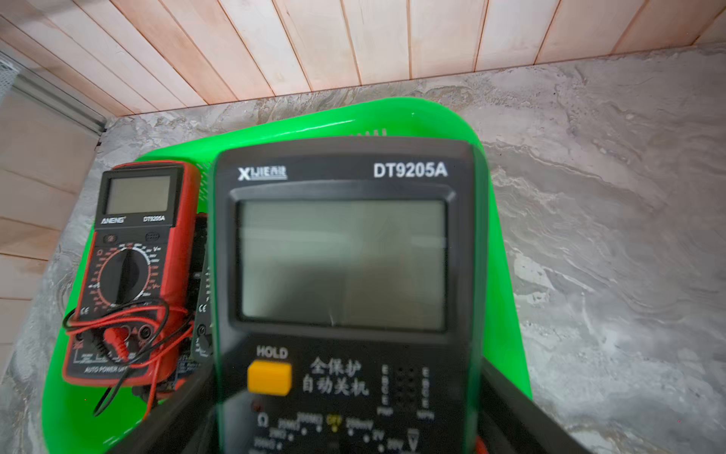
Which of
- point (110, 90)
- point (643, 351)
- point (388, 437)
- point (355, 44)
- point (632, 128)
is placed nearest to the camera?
point (388, 437)

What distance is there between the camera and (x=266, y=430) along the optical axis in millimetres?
75

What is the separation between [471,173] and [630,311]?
0.250 metres

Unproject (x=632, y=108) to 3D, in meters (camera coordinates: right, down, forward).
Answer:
(0.278, -0.105, 0.248)

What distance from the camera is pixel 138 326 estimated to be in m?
0.210

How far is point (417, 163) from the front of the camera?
0.239 ft

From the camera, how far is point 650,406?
188 millimetres

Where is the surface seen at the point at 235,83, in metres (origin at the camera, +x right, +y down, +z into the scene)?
(-0.177, -0.206, 0.399)

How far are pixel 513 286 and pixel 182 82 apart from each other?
52.4 cm

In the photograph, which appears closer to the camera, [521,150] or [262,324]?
[262,324]

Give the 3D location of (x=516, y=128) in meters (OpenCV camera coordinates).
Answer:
(0.181, -0.096, 0.272)

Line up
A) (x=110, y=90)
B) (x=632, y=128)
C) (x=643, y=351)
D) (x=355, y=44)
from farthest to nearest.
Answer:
(x=110, y=90) > (x=355, y=44) > (x=632, y=128) > (x=643, y=351)

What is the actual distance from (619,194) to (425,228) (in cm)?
27.5

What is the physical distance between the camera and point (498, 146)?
272 millimetres

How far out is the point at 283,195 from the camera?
8.0 cm

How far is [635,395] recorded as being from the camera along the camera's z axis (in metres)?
0.192

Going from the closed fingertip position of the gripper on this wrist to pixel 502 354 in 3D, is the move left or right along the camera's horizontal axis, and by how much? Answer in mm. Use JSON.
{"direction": "right", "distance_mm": 86}

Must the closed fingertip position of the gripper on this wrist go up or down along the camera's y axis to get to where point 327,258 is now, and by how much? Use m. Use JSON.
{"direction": "up", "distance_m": 0.041}

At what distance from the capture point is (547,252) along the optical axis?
0.762ft

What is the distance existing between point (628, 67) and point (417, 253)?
36.2 centimetres

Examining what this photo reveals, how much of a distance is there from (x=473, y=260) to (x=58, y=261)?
0.620 metres

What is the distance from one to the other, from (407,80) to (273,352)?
34.1 cm

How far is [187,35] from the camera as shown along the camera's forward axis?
1.101 feet

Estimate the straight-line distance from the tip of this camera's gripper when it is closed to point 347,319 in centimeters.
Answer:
3.1

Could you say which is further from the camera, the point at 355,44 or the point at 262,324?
the point at 355,44

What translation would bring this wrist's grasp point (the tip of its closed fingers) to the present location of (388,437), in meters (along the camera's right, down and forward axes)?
(0.011, 0.005, -0.025)

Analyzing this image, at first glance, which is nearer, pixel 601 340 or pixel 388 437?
pixel 388 437
